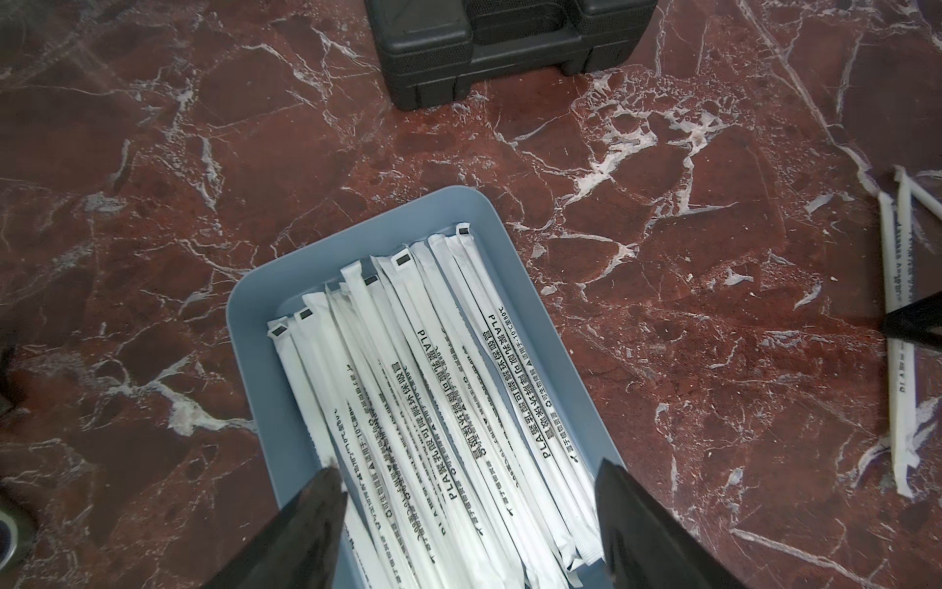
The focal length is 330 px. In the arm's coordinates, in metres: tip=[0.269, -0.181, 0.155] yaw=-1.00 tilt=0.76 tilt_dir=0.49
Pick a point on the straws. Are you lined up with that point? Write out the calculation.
Straws: pixel (433, 382)
Spot straight below the gripper: (454, 433)
Gap right in the image ~ -0.016 m
Gap up in the image ~ 0.031 m
Image right, in the arm's axes = (cos(yaw), sin(yaw)) = (cos(-1.00), sin(-1.00)) = (0.540, -0.841)
Image up, in the arm's axes = (-sin(yaw), cos(yaw)) = (0.841, 0.540)
Move = gap right * image right + gap up * image up = -0.016 * (0.540, -0.841) + 0.031 * (0.841, 0.540) = (0.017, 0.030) m
Goal = tip + move = (0.269, -0.181) + (0.017, 0.030) = (0.286, -0.151) m
Length of the move = sqrt(0.017**2 + 0.030**2) = 0.034 m
Lined up (within 0.02 m)? 0.034 >= 0.02, so no
